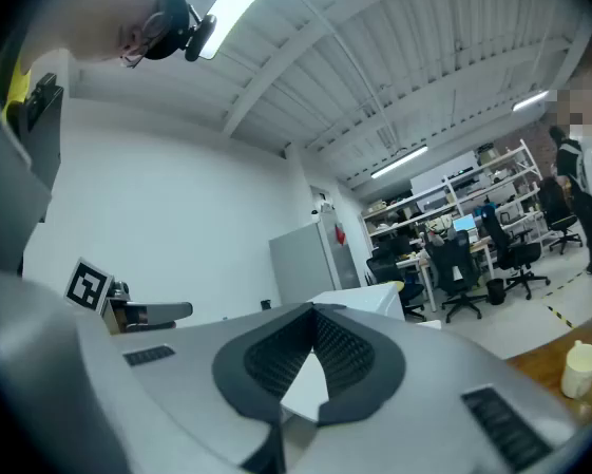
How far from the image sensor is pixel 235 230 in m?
1.345

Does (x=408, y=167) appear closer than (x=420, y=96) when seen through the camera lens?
No

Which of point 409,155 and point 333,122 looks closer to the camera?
point 333,122

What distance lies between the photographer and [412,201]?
2.736 meters

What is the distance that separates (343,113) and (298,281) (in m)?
2.113

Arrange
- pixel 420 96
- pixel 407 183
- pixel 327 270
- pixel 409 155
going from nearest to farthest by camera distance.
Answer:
1. pixel 327 270
2. pixel 420 96
3. pixel 409 155
4. pixel 407 183

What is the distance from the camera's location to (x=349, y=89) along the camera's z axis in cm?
133.1

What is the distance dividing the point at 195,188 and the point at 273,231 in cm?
82.5

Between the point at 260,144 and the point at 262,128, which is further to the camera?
the point at 260,144

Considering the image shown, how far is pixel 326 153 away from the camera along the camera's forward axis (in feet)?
7.717

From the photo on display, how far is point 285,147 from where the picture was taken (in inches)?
86.87

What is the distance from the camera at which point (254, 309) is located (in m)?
1.234

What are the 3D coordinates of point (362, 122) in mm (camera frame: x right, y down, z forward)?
(946, -1665, 1871)

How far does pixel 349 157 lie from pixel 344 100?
4.531 feet

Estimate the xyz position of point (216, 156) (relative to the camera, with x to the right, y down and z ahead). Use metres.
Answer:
(-0.794, -0.772, 1.393)

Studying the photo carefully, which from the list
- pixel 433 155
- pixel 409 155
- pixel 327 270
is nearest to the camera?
pixel 327 270

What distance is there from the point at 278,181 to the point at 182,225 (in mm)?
1231

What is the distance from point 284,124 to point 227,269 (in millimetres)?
1819

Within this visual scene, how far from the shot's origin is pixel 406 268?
2606mm

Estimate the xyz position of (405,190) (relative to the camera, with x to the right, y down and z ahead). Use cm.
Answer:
(321.6, -134.3, 392.5)

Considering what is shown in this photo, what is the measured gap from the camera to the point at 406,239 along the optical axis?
254.8cm

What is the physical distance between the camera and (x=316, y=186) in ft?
6.822

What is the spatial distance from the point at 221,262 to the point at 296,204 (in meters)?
1.199
